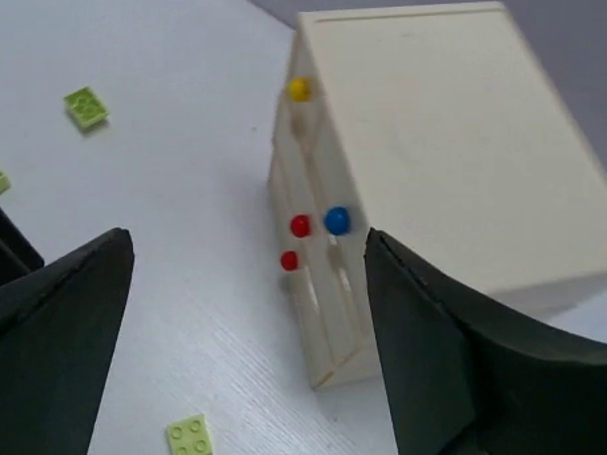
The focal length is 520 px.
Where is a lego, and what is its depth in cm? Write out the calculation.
Pixel: (188, 439)
Endpoints: (169, 445), (208, 434)
Size in the image = √((208 - 169)² + (445 - 434)²) = 41 px
Real size ≈ 3.2 cm
Depth = focal length · real size / size in the image = 520 · 3.2 / 41 = 40.6 cm
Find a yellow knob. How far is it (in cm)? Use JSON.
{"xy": [298, 87], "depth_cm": 39.4}
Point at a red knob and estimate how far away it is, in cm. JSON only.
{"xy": [301, 226], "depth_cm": 42.1}
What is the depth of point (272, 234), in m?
0.555
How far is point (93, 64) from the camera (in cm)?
65.1
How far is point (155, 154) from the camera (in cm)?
59.2
